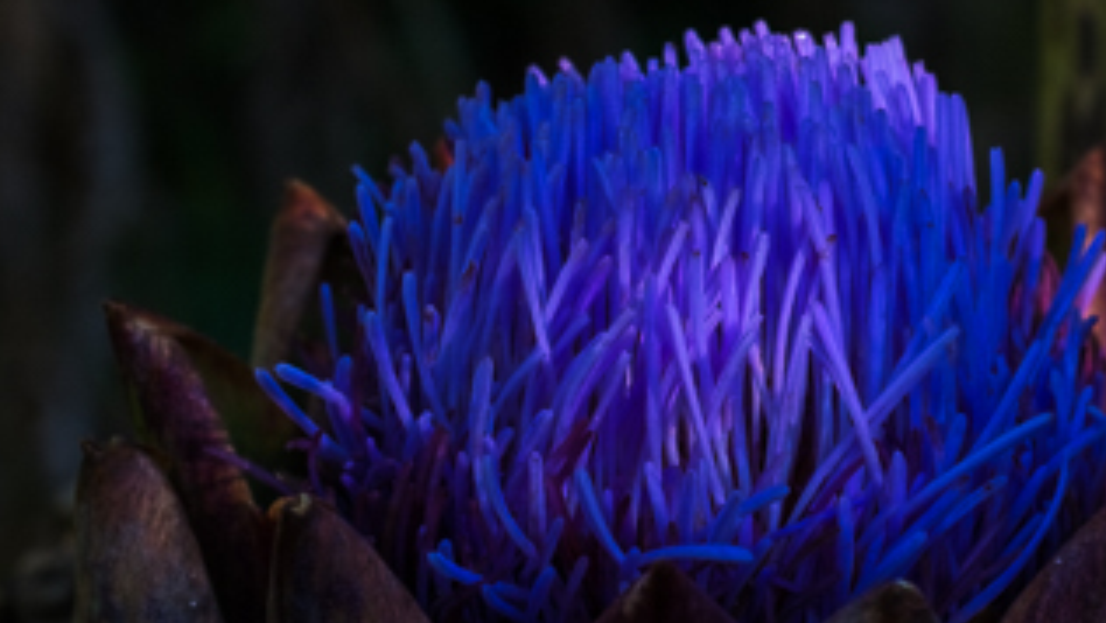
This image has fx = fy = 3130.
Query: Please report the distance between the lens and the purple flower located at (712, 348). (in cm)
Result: 25.5 centimeters.
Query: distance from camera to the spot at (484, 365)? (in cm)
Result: 25.2 centimeters.
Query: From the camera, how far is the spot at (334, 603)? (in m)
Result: 0.234 meters.
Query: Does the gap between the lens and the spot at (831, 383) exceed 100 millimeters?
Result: Yes.
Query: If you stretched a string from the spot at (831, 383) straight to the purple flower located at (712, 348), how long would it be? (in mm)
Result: 10 millimeters.
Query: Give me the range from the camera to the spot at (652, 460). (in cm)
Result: 25.0 centimeters.
